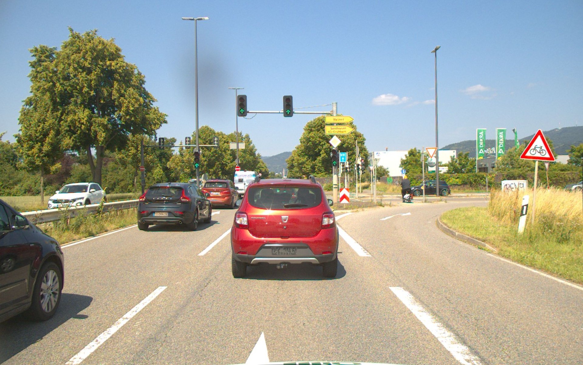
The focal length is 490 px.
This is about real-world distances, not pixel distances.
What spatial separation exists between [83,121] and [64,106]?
3946mm

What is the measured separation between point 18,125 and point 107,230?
4178cm

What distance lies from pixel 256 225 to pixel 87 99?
4768 cm

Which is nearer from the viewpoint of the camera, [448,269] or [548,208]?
[448,269]

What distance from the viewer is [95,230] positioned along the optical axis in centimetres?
1380

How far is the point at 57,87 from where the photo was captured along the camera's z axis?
47.9m

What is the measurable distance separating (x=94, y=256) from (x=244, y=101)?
80.3ft

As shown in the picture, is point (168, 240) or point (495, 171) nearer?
point (168, 240)

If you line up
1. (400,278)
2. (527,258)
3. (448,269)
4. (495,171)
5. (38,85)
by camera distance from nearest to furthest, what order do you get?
(400,278)
(448,269)
(527,258)
(38,85)
(495,171)

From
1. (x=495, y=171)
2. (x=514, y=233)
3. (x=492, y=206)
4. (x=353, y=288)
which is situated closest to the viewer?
(x=353, y=288)

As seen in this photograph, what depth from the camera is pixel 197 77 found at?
112 feet

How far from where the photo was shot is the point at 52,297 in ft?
17.6

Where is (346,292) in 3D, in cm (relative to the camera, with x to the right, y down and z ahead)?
(71, 151, 687)

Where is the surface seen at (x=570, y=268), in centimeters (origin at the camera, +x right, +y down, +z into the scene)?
(467, 144, 836)

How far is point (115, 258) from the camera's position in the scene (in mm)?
9566

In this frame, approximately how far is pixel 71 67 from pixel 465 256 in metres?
47.6

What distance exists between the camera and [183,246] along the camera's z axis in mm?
11463

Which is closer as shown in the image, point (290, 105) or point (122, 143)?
point (290, 105)

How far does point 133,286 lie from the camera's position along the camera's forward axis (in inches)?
283

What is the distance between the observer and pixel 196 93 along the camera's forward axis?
112ft

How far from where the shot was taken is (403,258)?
9846 mm

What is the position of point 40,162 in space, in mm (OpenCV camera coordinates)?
(-21547, -1327, 41348)

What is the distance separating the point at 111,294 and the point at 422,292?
14.1 ft
